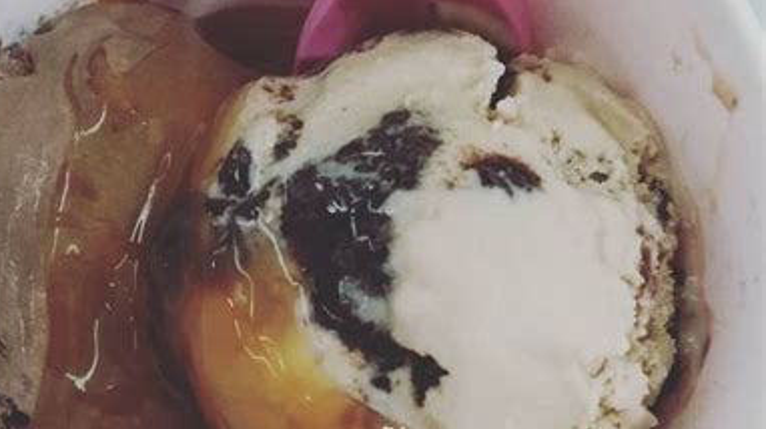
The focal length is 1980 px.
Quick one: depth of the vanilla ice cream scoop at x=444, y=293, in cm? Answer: 19.0
